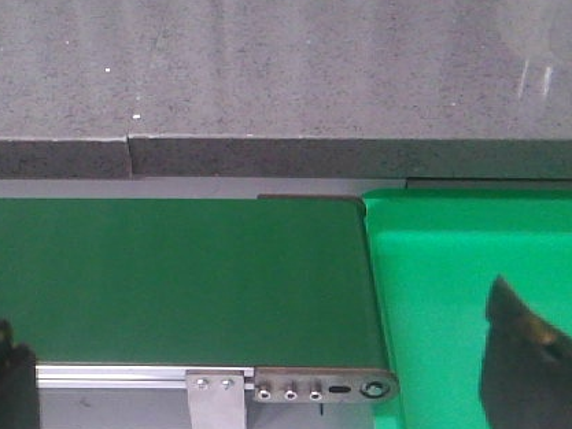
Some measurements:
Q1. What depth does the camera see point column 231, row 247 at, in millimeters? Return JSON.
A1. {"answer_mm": 459}

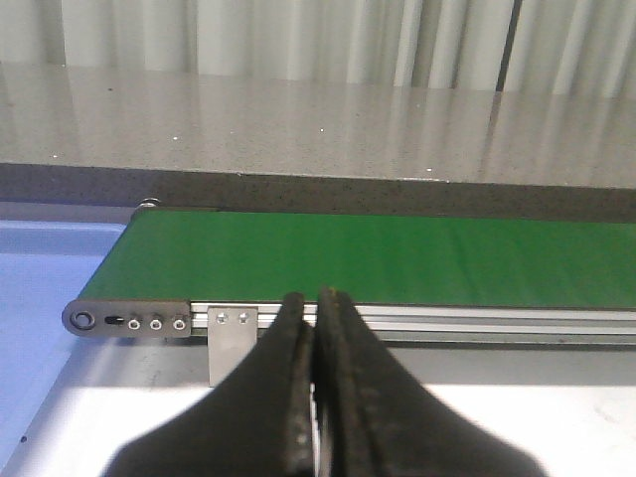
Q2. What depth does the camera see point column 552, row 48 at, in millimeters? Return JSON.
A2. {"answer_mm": 1097}

